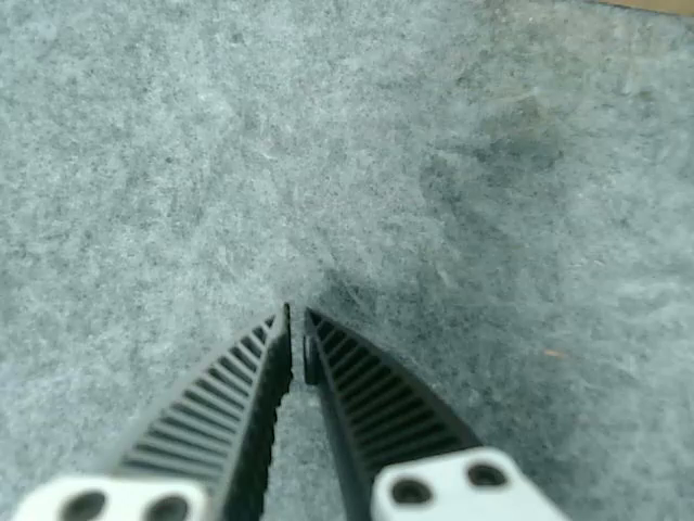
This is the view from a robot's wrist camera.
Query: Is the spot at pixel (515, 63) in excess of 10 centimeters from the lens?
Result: yes
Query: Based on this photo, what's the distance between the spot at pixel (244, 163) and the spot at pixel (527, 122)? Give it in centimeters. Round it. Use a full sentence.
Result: The distance separating the spot at pixel (244, 163) and the spot at pixel (527, 122) is roughly 9 centimeters.
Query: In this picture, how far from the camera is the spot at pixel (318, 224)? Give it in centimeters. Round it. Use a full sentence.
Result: Relative to the camera, the spot at pixel (318, 224) sits at a depth of 15 centimeters.
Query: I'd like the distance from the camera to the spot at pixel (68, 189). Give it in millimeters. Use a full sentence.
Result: The estimated depth of the spot at pixel (68, 189) from the camera is 150 millimeters.
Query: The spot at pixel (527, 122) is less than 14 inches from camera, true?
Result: yes
